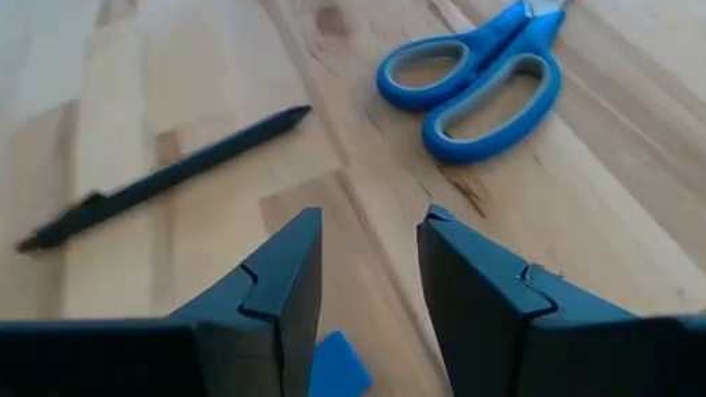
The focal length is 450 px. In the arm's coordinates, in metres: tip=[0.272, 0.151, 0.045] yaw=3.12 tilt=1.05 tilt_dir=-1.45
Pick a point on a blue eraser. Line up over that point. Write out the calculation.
Blue eraser: at (337, 363)
Going straight down, the gripper lands at: (404, 307)
Error right in the image ≈ -0.023 m
Error up in the image ≈ -0.017 m
Image right, in the arm's axes = (cos(yaw), sin(yaw)) = (cos(3.12), sin(3.12)) = (-1.000, 0.022)
Image up, in the arm's axes = (-sin(yaw), cos(yaw)) = (-0.022, -1.000)
Move = error right × image right + error up × image up = -0.023 × (-1.000, 0.022) + (-0.017) × (-0.022, -1.000) = (0.023, 0.016) m
Goal = tip + move = (0.272, 0.151) + (0.023, 0.016) = (0.295, 0.167) m
Distance to move = √(0.023² + 0.016²) = 0.028 m
Lined up already (within 0.02 m)? 0.028 ≥ 0.02, so no
